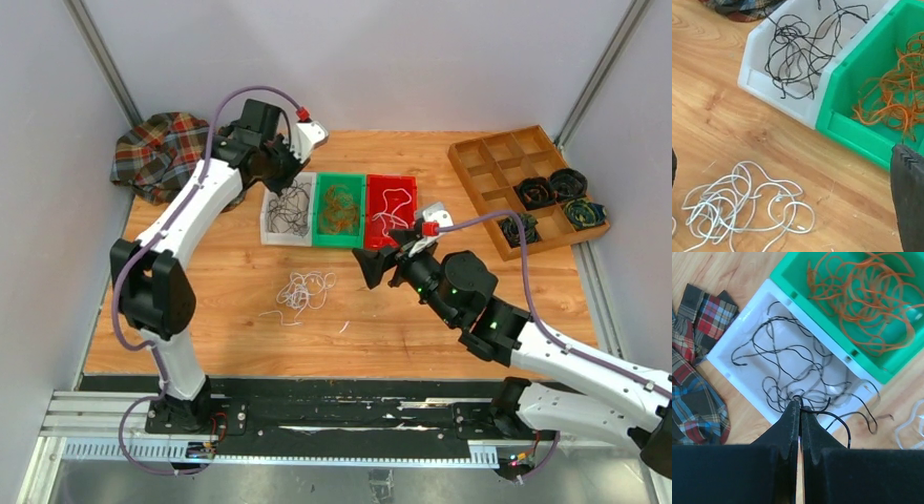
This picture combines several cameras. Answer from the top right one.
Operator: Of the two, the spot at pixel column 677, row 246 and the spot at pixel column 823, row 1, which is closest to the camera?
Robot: The spot at pixel column 677, row 246 sits closer.
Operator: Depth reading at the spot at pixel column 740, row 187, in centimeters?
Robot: Somewhere near 45.7 centimeters.
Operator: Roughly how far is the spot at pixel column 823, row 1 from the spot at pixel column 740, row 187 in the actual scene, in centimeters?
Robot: The distance is about 26.1 centimeters.
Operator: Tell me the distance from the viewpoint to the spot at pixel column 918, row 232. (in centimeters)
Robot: The camera is 11.5 centimeters from the spot at pixel column 918, row 232.
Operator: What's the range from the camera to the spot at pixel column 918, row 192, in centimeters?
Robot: Maybe 11.4 centimeters.
